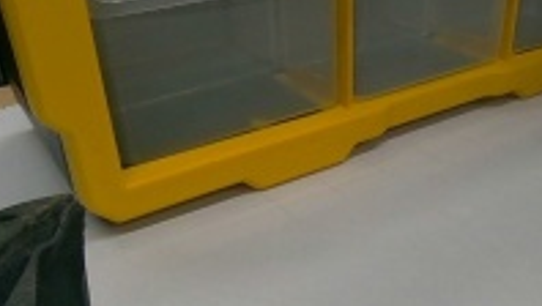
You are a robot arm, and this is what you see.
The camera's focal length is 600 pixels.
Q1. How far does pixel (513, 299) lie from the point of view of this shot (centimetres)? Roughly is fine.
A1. 21

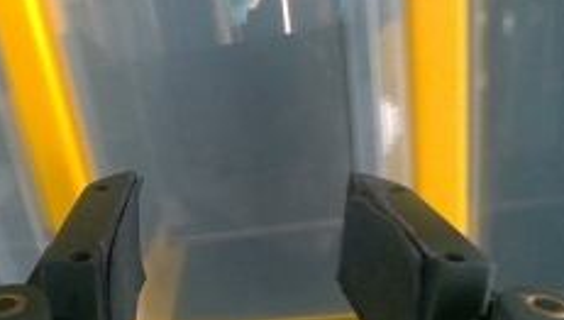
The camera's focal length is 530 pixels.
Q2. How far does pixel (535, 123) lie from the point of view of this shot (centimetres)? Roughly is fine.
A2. 14

